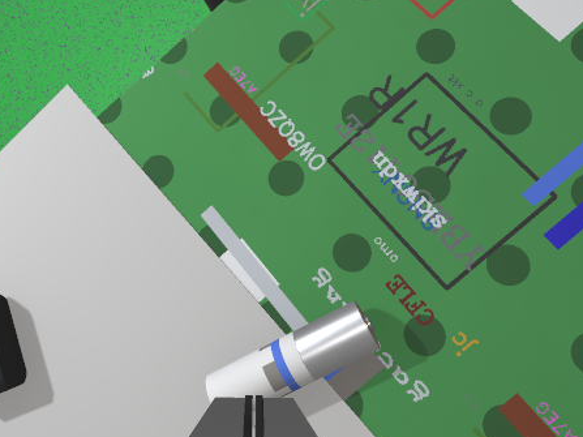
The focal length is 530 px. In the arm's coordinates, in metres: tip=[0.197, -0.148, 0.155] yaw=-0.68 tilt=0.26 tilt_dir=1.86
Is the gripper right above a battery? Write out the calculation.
Battery: pixel (298, 358)
Going straight down, the gripper lands at: (303, 360)
Error right in the image ~ -0.002 m
Error up in the image ~ 0.001 m
Image right, in the arm's axes = (cos(yaw), sin(yaw)) = (cos(-0.68), sin(-0.68)) = (0.778, -0.629)
Image up, in the arm's axes = (-sin(yaw), cos(yaw)) = (0.629, 0.778)
Move = error right * image right + error up * image up = -0.002 * (0.778, -0.629) + 0.001 * (0.629, 0.778) = (-0.001, 0.002) m
New position = tip + move = (0.197, -0.148) + (-0.001, 0.002) = (0.196, -0.146) m
Distance to move = sqrt((-0.001)**2 + 0.002**2) = 0.002 m
Lined up (within 0.02 m)? 0.002 < 0.02, so yes
